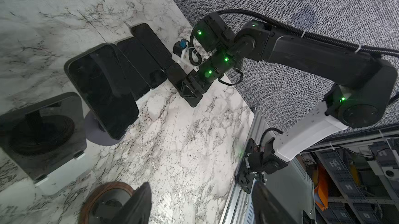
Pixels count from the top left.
Question: Could you estimate how far the white stand at <46, 181> is from the fingertips of the gripper in centimeters?
Answer: 29.2 centimeters

